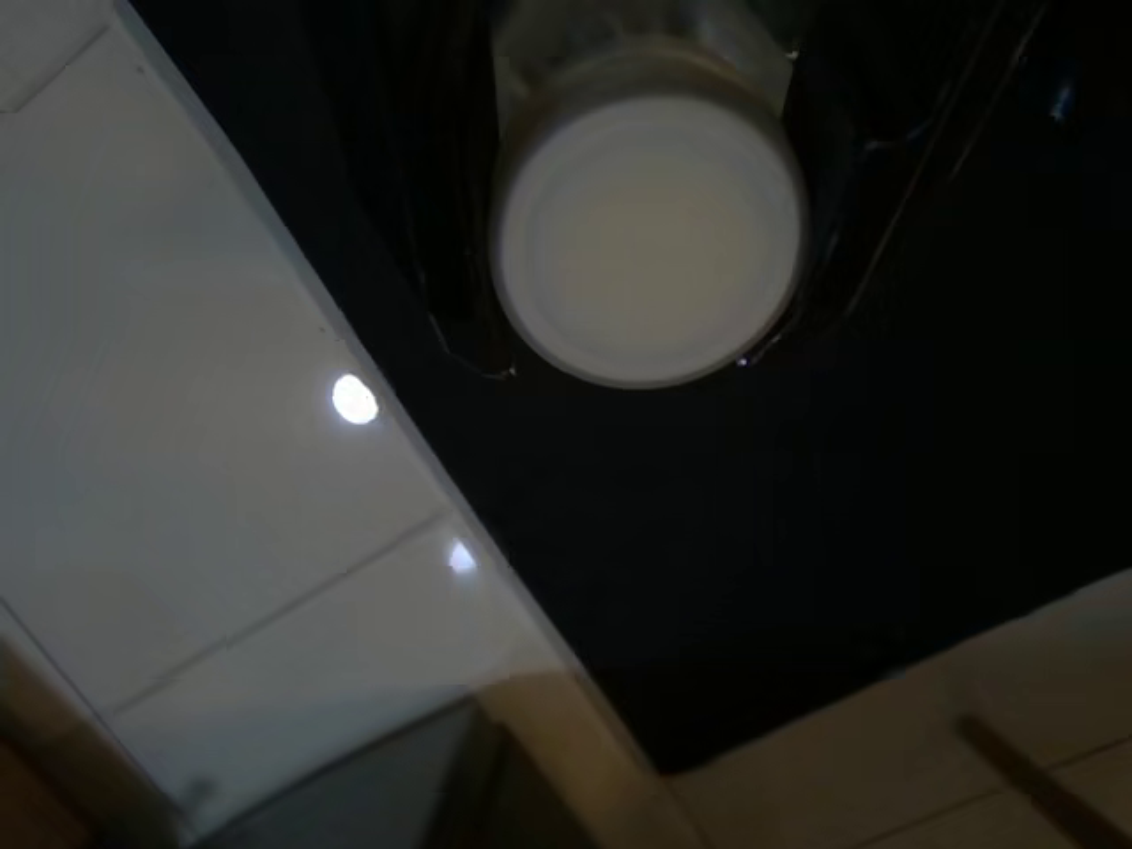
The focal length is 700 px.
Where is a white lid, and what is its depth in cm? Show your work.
Position in the image: (650, 230)
Opposite edges: (499, 241), (802, 241)
Size in the image = 802 − 499 = 303 px
Real size ≈ 3.1 cm
Depth = focal length × real size / size in the image = 700 × 3.1 / 303 = 7.2 cm
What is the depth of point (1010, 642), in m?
0.81
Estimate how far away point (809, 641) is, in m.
0.82
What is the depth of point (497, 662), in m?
0.87
